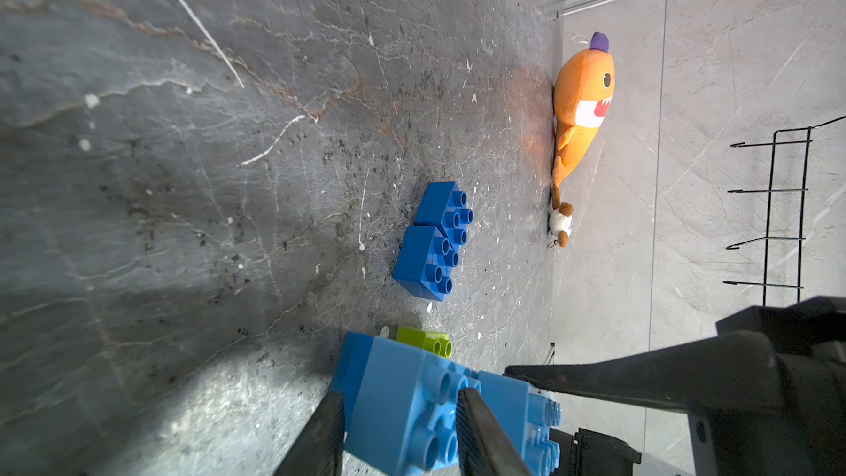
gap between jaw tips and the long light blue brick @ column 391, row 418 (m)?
0.006
